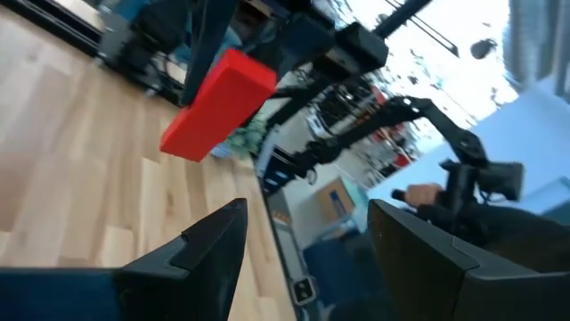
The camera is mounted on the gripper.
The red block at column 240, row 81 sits 3.8 in from the gripper's fingertips.
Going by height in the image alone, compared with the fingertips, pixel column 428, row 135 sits higher.
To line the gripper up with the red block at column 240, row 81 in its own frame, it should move 1.5 in left and 1.7 in up.
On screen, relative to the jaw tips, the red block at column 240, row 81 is higher.
